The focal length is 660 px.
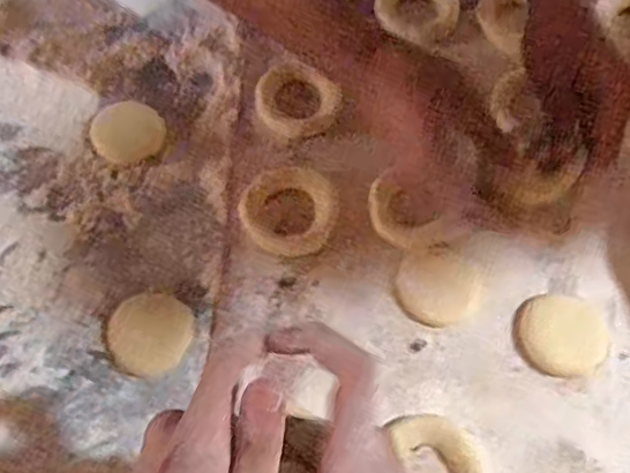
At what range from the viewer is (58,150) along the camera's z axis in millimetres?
556

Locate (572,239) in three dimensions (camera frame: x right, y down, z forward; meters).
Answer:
(0.209, 0.002, 0.533)

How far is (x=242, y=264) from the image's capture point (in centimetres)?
51.8

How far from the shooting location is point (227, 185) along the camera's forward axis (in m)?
0.546

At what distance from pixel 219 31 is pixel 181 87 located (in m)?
0.063

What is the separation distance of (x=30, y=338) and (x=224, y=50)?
0.970ft

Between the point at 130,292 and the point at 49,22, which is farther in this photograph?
the point at 49,22

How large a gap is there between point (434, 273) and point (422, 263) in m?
0.012

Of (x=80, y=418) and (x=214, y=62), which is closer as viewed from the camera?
(x=80, y=418)

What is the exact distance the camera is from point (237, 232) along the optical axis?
53.0 centimetres

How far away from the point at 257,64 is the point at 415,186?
0.594 feet

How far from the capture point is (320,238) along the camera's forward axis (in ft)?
1.735

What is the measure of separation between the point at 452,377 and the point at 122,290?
262 millimetres

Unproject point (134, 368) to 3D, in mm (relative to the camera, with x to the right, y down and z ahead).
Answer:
(-134, 98, 489)

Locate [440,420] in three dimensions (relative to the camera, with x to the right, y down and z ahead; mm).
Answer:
(89, 131, 470)

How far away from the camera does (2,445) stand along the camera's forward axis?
18.36 inches

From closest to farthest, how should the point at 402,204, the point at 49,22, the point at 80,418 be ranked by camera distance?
the point at 80,418 < the point at 402,204 < the point at 49,22

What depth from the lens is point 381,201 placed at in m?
0.535

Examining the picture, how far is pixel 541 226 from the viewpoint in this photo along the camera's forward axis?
1.747 ft

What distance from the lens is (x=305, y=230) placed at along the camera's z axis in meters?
0.530

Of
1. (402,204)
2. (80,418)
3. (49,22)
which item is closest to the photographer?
(80,418)

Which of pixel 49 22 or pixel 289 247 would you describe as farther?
pixel 49 22

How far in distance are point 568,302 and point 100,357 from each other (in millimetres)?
361
